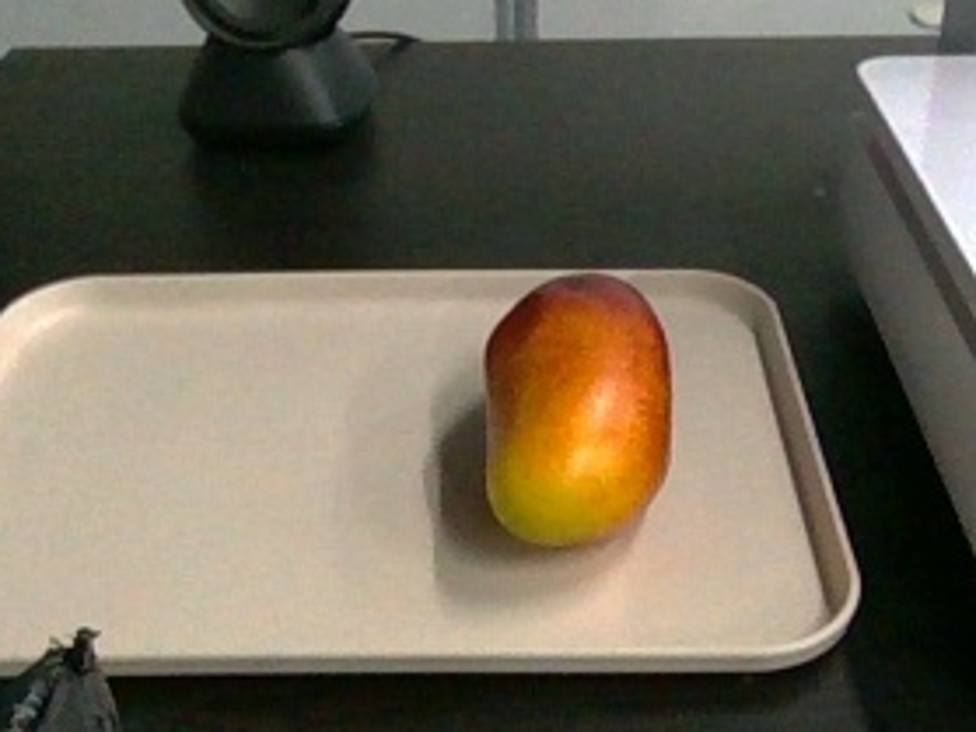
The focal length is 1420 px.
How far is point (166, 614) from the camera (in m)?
0.418
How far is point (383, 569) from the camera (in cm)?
43.3
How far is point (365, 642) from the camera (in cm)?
40.6
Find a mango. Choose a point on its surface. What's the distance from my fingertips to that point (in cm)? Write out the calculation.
Where the fingertips would meet: pixel (669, 661), depth: about 10.0 cm
Mango: pixel (582, 408), depth: about 42.1 cm
Ahead = object depth - fingertip depth = 42.1 - 10.0 = 32.1 cm
Right of the fingertips: about 0.2 cm
Down from the fingertips: about -0.3 cm
Straight-line distance = sqrt(ahead^2 + right^2 + down^2) = sqrt(32.1^2 + 0.2^2 + (-0.3)^2) = 32.1 cm
